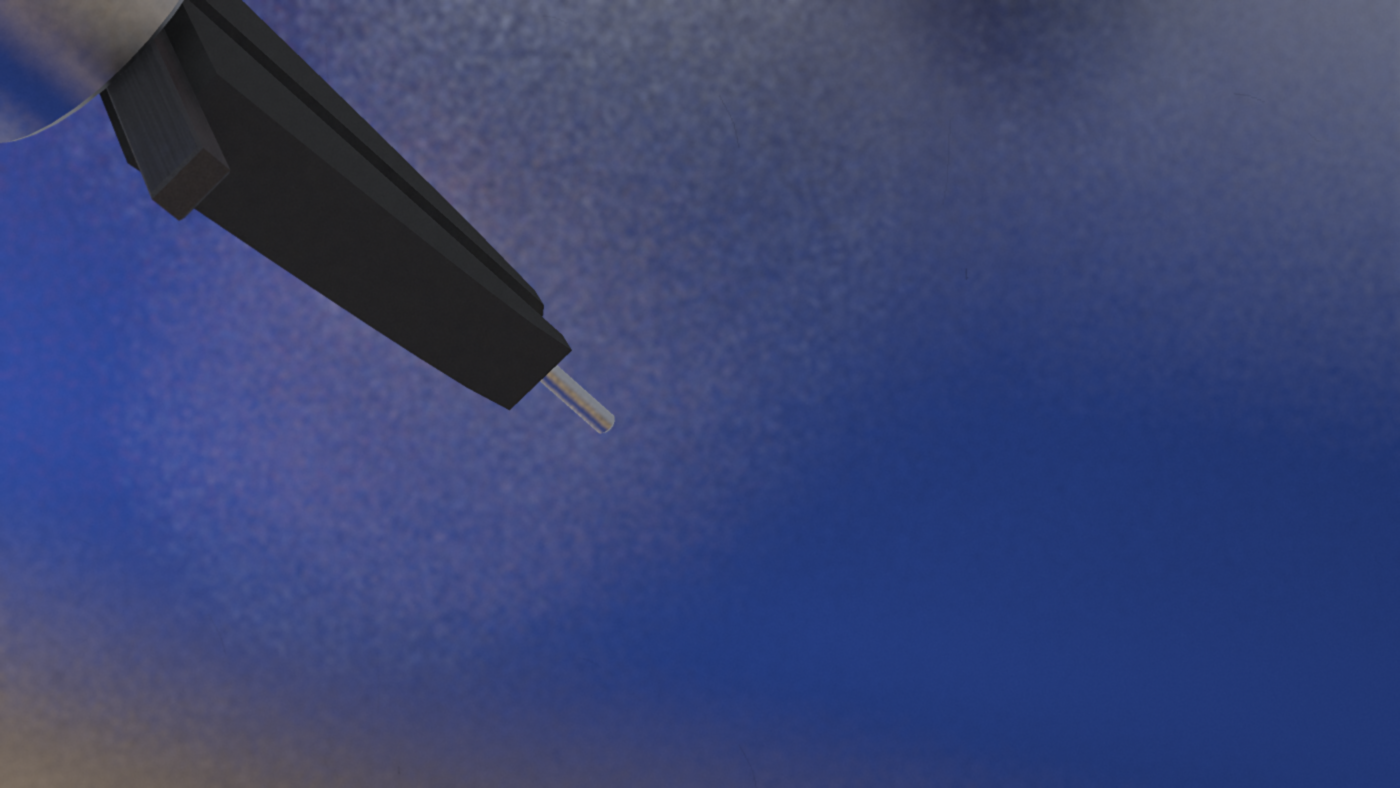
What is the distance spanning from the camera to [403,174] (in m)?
0.460

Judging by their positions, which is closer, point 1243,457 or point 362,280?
point 362,280

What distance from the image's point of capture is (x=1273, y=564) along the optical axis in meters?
0.553

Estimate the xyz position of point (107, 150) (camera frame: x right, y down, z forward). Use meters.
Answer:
(-0.142, -0.058, 0.670)

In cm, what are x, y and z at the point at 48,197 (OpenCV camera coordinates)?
(-16.0, -4.8, 68.5)

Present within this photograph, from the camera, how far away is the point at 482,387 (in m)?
0.457

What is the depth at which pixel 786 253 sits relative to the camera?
58.5cm

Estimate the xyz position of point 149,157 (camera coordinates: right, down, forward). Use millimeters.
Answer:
(-74, -32, 374)

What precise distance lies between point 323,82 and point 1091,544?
0.647 ft

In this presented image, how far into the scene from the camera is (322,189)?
0.411 metres

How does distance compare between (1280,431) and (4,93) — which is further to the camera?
(1280,431)

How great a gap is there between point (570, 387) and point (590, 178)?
0.133 m

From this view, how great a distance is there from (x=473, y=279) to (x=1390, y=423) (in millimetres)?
192

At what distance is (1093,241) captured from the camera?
54.8 centimetres

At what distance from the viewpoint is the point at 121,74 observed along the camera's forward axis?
394mm

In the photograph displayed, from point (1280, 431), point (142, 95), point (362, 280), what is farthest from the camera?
point (1280, 431)

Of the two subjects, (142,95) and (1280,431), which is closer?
(142,95)

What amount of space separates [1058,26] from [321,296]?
201mm

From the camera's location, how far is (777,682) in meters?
0.625

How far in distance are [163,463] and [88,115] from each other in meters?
0.089

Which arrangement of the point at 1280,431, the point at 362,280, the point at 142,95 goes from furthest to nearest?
the point at 1280,431 → the point at 362,280 → the point at 142,95

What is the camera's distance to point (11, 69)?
0.390 meters

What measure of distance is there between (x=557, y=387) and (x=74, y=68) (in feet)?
0.378
